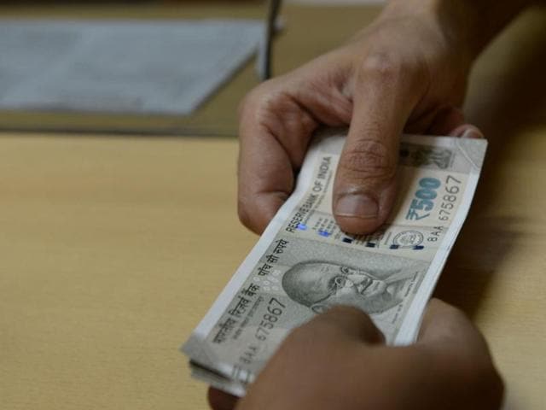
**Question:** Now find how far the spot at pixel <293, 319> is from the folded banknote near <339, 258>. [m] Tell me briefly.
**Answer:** ~0.042 meters

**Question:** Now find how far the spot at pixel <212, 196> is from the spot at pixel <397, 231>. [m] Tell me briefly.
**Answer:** ~0.106 meters

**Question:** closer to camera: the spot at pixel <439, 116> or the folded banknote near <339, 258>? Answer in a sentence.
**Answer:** The folded banknote near <339, 258> is in front.

